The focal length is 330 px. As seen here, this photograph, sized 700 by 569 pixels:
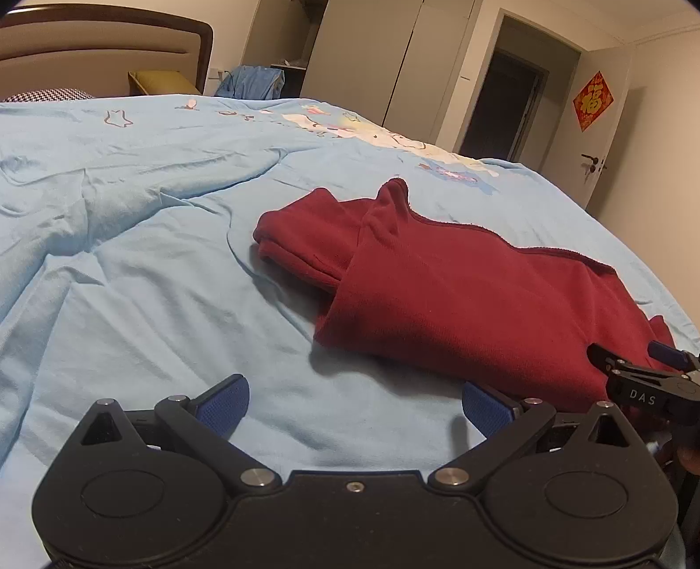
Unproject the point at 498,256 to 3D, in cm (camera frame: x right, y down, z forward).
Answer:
(16.0, -3.1, 33.5)

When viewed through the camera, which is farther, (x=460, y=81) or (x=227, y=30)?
(x=460, y=81)

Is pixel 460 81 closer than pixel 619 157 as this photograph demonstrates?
No

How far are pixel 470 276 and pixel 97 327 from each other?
0.263m

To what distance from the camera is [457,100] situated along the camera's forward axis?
8.232ft

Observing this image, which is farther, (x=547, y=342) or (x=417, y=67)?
(x=417, y=67)

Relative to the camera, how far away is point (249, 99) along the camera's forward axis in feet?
7.639

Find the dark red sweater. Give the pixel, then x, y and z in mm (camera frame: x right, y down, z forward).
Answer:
(476,307), at (86, 15, 217)

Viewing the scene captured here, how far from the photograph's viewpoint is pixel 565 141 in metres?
2.199

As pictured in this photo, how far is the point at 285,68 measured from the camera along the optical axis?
274.6 cm

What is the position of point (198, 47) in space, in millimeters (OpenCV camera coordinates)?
(-998, -1565, 1605)

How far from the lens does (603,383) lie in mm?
182

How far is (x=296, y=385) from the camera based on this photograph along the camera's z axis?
151 mm

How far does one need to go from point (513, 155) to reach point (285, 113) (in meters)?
3.815

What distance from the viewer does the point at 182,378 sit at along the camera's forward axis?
0.425 feet

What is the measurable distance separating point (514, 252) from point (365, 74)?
9.358 feet

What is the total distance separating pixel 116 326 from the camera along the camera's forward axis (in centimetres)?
13.6

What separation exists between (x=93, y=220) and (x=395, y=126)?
9.675ft
